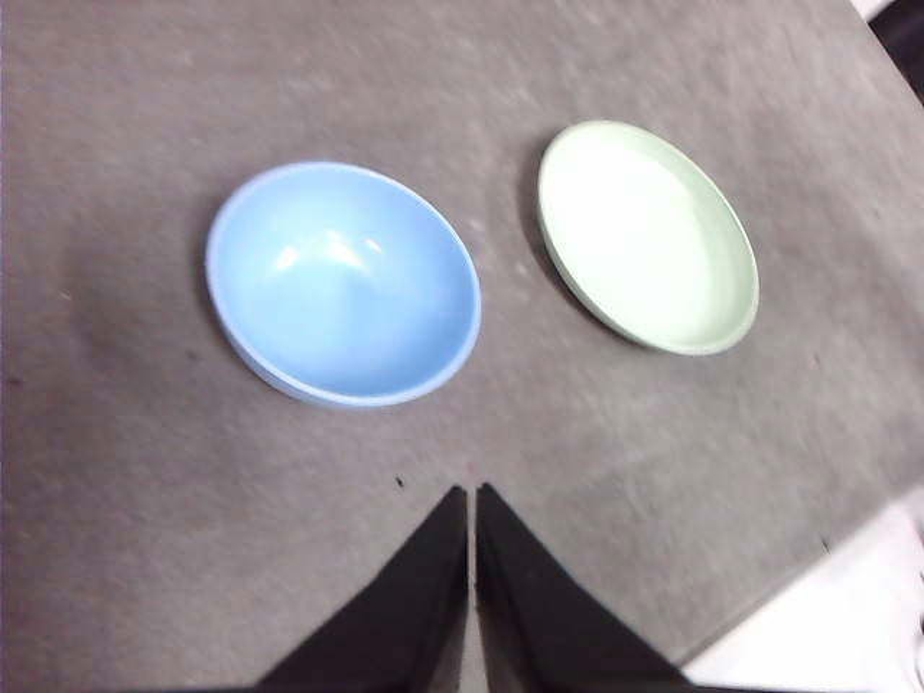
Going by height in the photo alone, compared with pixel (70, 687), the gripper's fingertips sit higher.
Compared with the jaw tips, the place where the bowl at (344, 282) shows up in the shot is higher.
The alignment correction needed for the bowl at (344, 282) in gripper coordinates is 74 millimetres left and 25 millimetres down.
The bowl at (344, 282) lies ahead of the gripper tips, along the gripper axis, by 257 millimetres.
